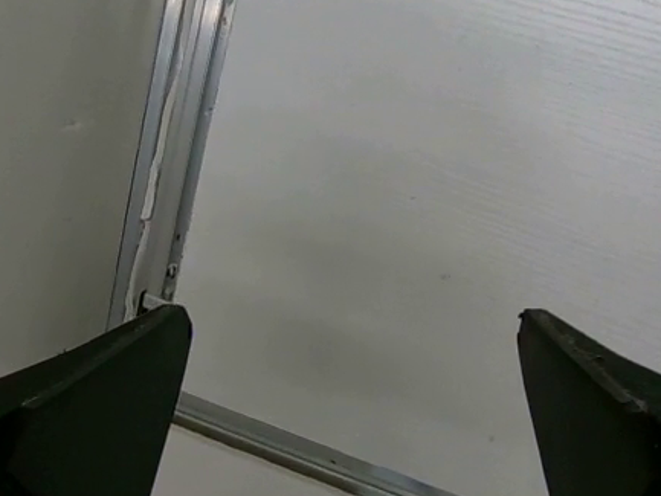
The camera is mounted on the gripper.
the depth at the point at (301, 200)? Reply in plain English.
In this image, the depth of the point at (301, 200) is roughly 13.6 inches.
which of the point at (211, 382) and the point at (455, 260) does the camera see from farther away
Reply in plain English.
For the point at (211, 382) versus the point at (455, 260), the deeper object is the point at (211, 382).
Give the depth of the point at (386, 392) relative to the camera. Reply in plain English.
The point at (386, 392) sits 14.3 inches from the camera.
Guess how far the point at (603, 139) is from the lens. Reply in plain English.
The depth of the point at (603, 139) is 11.6 inches.
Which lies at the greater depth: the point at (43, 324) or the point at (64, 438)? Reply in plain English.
Of the point at (43, 324) and the point at (64, 438), the one with the larger depth is the point at (43, 324).
